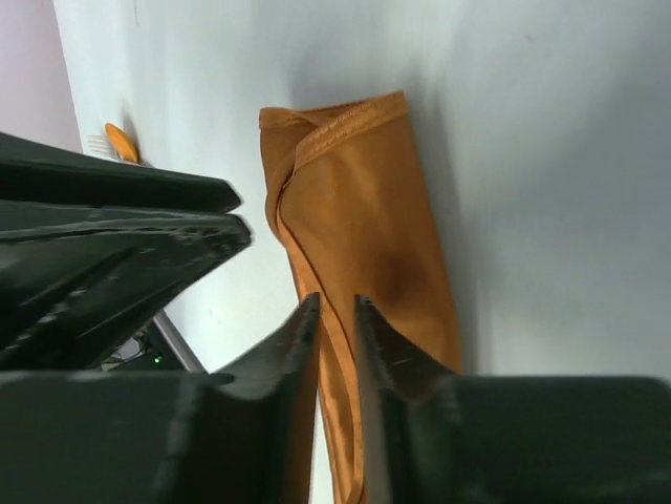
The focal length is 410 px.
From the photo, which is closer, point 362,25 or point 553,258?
point 553,258

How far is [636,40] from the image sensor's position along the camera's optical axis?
9.6 cm

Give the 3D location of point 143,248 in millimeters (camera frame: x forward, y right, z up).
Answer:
(125, -61, 2)

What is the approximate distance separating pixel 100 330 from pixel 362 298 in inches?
3.50

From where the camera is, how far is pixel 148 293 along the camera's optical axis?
5.42 inches

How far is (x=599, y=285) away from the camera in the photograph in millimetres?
117

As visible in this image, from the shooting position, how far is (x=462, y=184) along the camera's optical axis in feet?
0.464

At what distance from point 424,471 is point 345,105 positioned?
149 millimetres

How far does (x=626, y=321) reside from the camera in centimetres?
11.4

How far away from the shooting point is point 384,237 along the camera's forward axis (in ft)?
0.494

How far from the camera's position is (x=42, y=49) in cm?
49.5

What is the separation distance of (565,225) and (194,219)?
112mm

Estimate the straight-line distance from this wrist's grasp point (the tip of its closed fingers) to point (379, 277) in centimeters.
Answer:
2.0

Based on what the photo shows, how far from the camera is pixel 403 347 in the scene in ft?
0.313

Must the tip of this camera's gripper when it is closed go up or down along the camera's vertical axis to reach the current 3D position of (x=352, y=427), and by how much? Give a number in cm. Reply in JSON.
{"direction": "down", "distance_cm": 7.2}

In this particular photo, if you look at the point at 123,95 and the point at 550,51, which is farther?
the point at 123,95

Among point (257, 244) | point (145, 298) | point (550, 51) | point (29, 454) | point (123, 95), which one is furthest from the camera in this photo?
point (123, 95)

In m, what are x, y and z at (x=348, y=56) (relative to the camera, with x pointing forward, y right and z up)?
(0.163, 0.003, 0.079)

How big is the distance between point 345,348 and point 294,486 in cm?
11.1

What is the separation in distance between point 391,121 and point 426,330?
77mm

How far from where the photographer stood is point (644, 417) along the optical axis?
0.032m

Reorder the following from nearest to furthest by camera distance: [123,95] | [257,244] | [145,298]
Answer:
[145,298], [257,244], [123,95]

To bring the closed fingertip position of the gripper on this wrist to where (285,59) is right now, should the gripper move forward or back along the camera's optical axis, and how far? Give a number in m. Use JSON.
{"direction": "forward", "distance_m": 0.041}

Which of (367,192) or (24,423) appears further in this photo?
(367,192)

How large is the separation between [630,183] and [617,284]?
0.028 metres

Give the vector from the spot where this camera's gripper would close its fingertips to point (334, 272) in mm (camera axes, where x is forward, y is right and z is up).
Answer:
(21, -1, 10)

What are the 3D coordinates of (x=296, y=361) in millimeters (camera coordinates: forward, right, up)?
(86, -9, -22)
